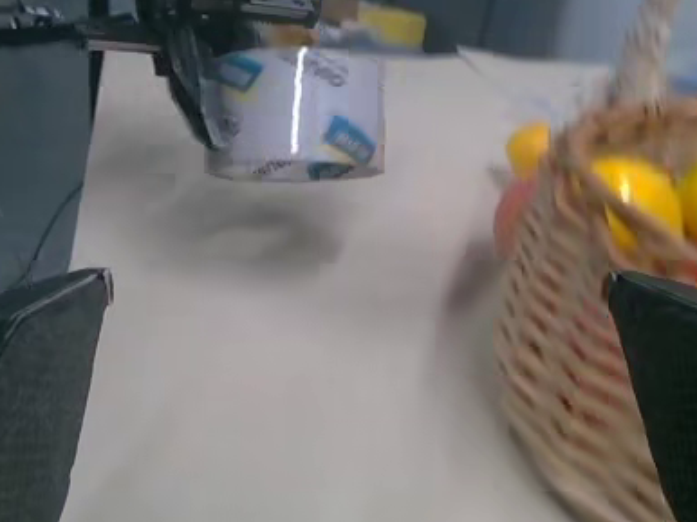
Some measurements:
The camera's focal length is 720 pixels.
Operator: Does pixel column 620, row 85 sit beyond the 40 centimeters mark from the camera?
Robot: Nope.
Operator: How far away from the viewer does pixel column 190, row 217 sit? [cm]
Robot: Relative to the camera, pixel column 190, row 217 sits at a depth of 38.4 centimeters.
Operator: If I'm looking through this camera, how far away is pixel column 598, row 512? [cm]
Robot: Looking through the camera, pixel column 598, row 512 is about 23.1 centimeters away.
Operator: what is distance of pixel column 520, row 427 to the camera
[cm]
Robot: Pixel column 520, row 427 is at a depth of 25.7 centimeters.
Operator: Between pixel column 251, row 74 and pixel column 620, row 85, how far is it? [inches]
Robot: The real-world distance between pixel column 620, row 85 and pixel column 251, row 74 is approximately 6.0 inches.
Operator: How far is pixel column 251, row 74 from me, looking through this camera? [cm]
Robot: The z-distance from the camera to pixel column 251, row 74 is 30.9 centimeters.
